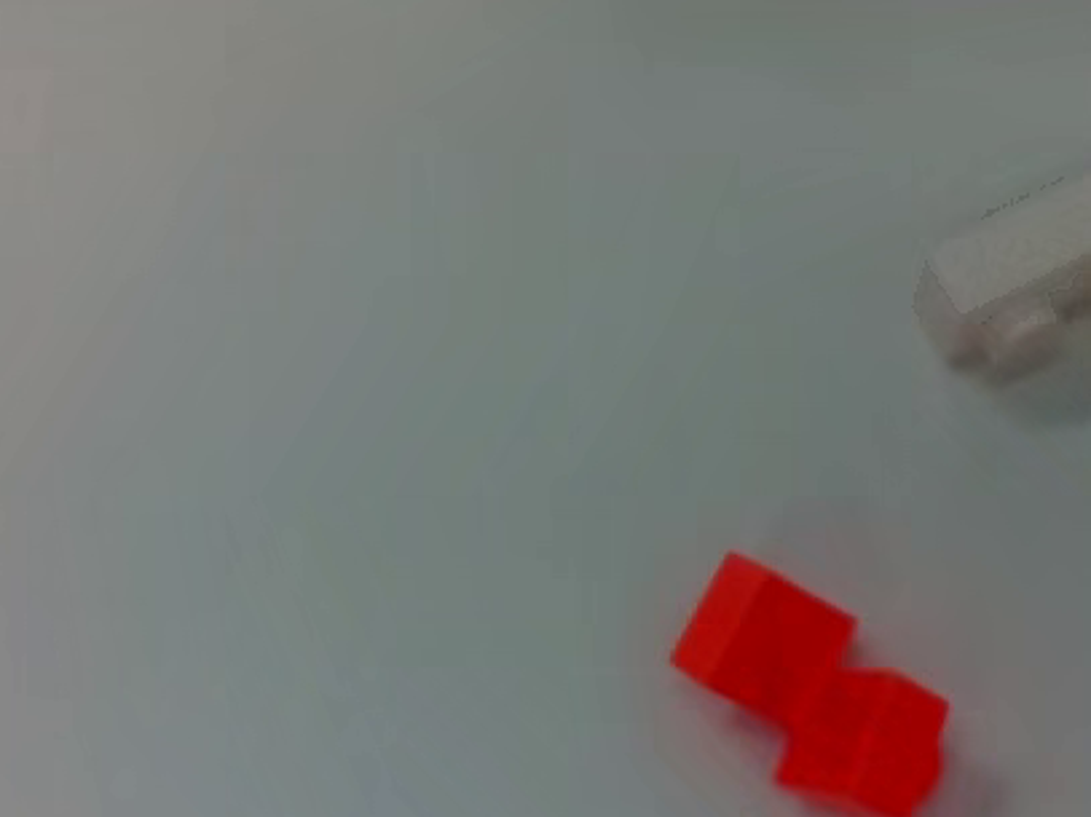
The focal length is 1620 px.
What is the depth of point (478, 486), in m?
0.215
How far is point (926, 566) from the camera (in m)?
0.207
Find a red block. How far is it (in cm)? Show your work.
Pixel: (762, 644)
Opposite edges: (697, 605), (823, 676)
Span in the image = sqrt((823 - 697)^2 + (676 - 605)^2) = 145 px
True span ≈ 1.8 cm
Depth = focal length * true span / span in the image = 1620 * 1.8 / 145 = 20.1 cm
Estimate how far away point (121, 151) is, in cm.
22.9
